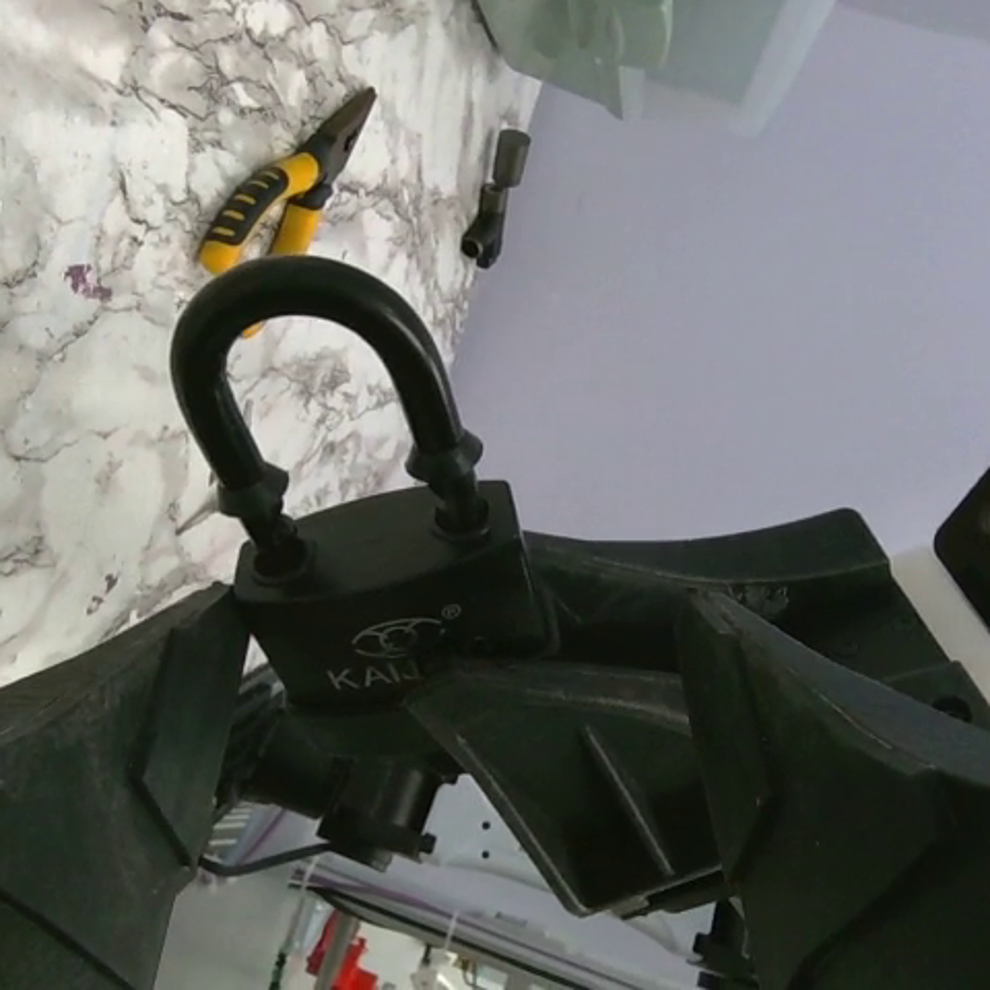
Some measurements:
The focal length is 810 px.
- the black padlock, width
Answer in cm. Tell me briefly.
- Probably around 4.0 cm.
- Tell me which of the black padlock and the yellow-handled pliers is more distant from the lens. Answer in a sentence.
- The yellow-handled pliers are further away.
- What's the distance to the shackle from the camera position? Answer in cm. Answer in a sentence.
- It's roughly 10.3 cm from the lens.
